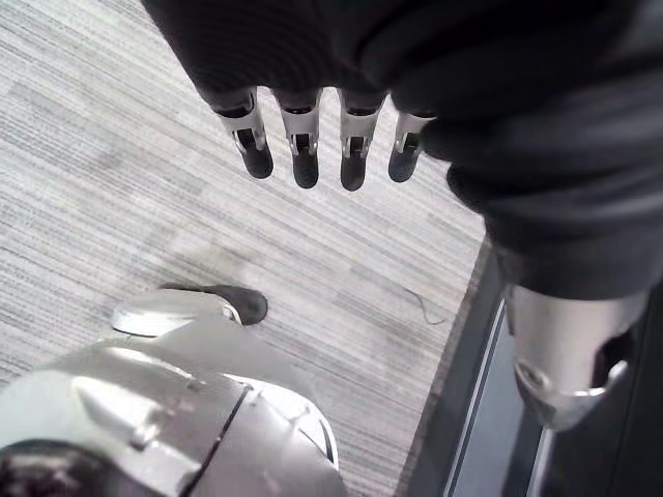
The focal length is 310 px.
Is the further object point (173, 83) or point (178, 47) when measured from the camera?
point (173, 83)

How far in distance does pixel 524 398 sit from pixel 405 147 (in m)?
0.109

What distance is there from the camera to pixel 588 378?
7.6 cm

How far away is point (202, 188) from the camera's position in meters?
0.555

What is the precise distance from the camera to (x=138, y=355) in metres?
0.151

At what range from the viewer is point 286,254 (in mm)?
580

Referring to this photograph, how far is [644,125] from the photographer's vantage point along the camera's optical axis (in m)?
0.047

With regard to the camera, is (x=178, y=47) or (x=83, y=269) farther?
(x=83, y=269)

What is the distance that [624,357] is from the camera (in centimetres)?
7.4

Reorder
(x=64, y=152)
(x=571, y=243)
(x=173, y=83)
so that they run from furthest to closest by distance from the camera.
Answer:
1. (x=173, y=83)
2. (x=64, y=152)
3. (x=571, y=243)

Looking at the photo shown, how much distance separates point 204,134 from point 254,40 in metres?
0.566

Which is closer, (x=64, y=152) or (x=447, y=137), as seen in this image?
(x=447, y=137)

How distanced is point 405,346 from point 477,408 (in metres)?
0.154

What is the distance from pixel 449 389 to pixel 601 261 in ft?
2.030

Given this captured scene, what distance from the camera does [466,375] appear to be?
57.4cm

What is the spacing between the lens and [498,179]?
0.200 feet

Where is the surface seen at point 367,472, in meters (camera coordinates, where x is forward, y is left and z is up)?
(0.572, -0.044, -0.387)

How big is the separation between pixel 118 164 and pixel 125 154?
0.77 inches

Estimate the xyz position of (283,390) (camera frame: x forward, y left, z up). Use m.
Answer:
(0.196, 0.037, -0.082)

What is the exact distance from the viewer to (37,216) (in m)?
0.484

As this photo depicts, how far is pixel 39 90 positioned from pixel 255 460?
682 mm

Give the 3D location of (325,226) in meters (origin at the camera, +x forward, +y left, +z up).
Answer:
(0.606, 0.032, 0.061)

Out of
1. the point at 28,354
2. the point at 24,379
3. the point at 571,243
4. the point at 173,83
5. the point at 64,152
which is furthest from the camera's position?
the point at 173,83
